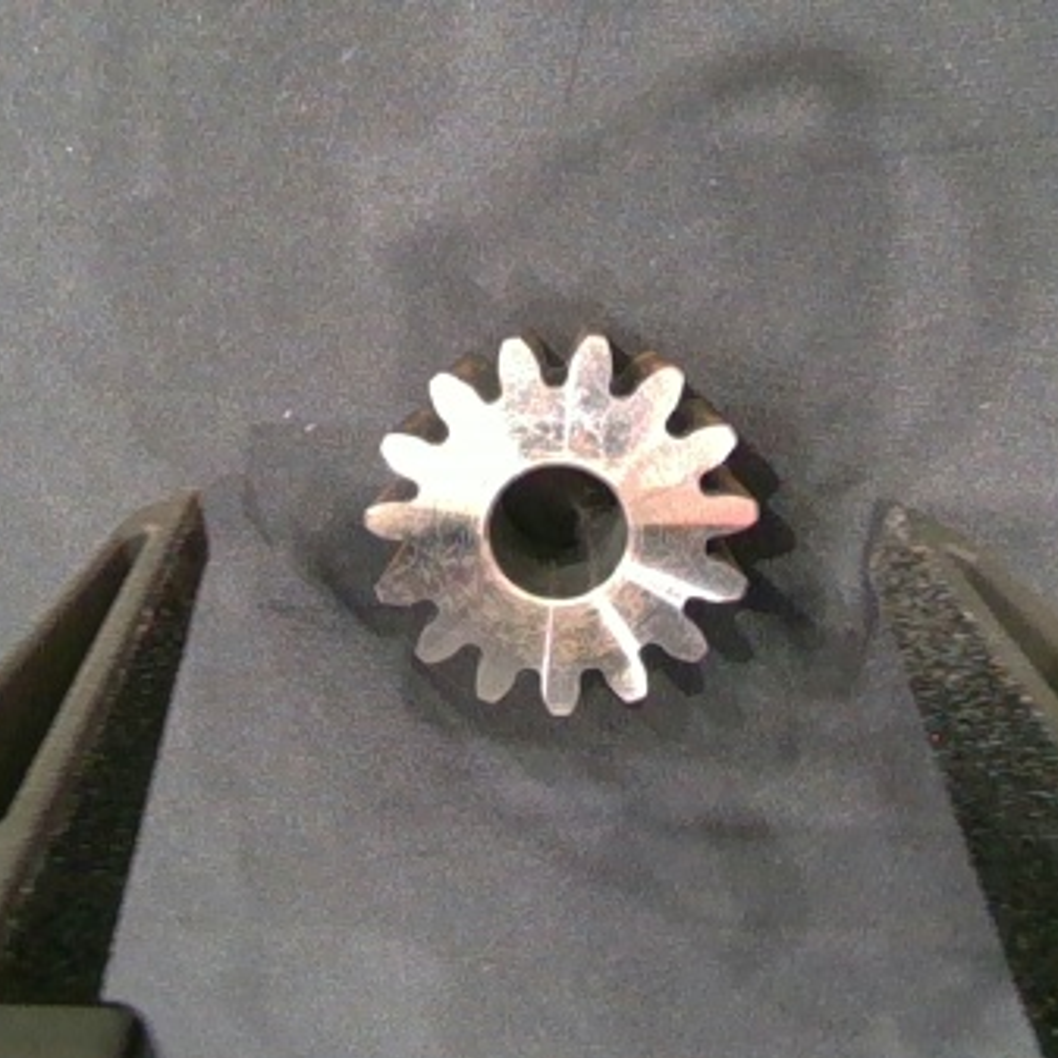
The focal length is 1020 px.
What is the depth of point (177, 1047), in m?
0.165
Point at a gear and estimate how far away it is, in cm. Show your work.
Position in the image: (563, 516)
Edges: (533, 668), (596, 338)
Size in pixels = √((596 - 533)² + (668 - 338)²) = 336 px
Physical size ≈ 3.7 cm
Depth = focal length × physical size / size in pixels = 1020 × 3.7 / 336 = 11.2 cm
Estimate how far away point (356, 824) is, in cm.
15.1
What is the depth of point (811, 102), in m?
0.119
